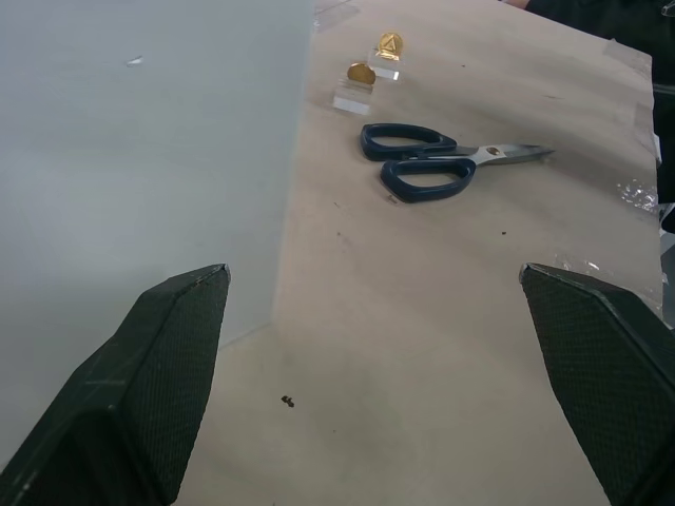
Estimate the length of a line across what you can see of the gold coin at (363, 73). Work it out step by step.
True span: about 2.1 cm
Opposite edges: (349, 69), (374, 76)
Apparent span = sqrt((374 - 349)^2 + (76 - 69)^2) = 26 px
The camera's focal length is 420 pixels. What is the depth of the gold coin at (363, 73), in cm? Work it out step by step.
Depth = focal length * true span / apparent span = 420 * 2.1 / 26 = 33.9 cm
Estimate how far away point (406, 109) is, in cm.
34.8
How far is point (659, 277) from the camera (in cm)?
26.3
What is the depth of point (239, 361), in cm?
16.7
